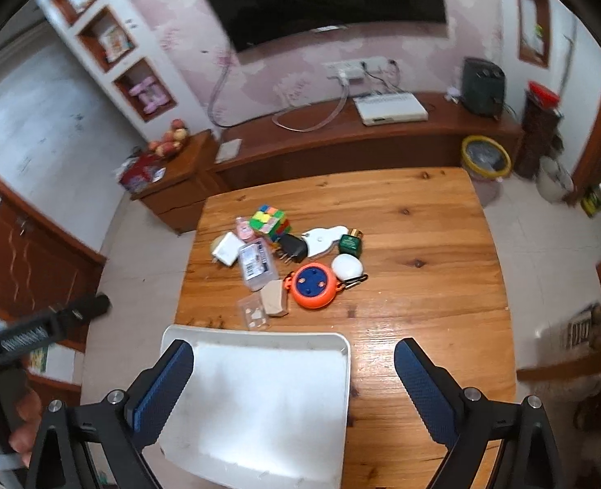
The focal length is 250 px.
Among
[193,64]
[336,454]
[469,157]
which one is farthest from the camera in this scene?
[193,64]

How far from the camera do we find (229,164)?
123.5 cm

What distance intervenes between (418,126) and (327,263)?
3.147 ft

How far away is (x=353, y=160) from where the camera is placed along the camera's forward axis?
1.219 metres

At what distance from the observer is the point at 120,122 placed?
2036 millimetres

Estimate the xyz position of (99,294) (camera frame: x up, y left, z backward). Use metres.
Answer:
(-0.360, 1.638, -1.544)

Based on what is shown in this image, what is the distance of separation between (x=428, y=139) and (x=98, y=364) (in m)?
2.527

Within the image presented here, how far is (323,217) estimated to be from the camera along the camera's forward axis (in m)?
0.505

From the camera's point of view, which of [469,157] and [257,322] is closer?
[257,322]

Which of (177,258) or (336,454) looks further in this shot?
(177,258)

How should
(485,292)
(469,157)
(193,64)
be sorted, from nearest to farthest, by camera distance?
(485,292), (469,157), (193,64)

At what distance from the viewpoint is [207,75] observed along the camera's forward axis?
1.115m

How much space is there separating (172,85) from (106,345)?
5.834ft

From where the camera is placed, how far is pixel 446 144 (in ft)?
3.434

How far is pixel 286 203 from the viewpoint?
1.812 ft

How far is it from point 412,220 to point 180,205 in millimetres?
1281

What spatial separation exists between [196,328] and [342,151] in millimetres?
1068

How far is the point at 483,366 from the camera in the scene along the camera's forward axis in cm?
28.2

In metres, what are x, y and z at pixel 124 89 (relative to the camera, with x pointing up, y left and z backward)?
(0.949, 1.009, -1.004)

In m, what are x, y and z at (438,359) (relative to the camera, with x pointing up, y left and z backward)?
(-0.169, -0.212, -0.314)

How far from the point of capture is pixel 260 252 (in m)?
0.462

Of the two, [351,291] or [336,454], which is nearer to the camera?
[336,454]

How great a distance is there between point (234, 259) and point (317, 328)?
0.704ft
